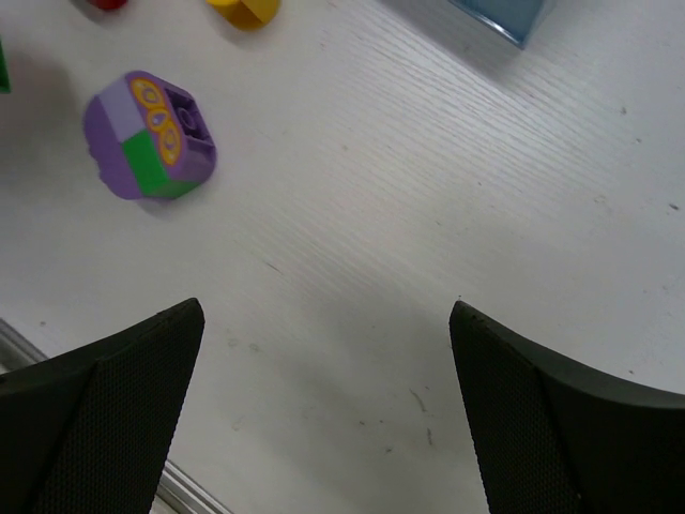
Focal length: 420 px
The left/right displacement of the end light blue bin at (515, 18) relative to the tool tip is 0.085 metres to the right.
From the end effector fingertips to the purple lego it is 0.147 metres.
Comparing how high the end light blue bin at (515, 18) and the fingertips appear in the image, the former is higher.
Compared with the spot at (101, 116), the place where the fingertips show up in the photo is lower.
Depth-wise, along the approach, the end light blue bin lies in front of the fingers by 0.127 metres.
